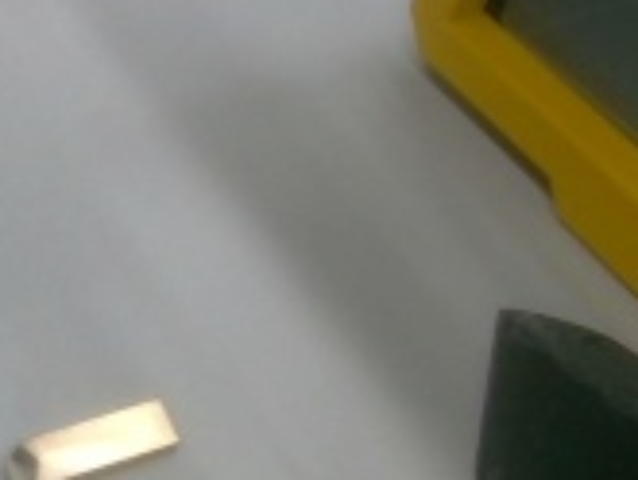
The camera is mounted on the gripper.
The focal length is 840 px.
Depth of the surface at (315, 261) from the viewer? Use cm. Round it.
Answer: 23 cm
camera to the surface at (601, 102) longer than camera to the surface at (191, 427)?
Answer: yes
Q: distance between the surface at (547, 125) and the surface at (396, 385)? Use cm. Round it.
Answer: 9 cm
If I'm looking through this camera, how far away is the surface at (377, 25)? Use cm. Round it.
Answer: 30 cm
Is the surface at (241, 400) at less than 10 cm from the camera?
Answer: no
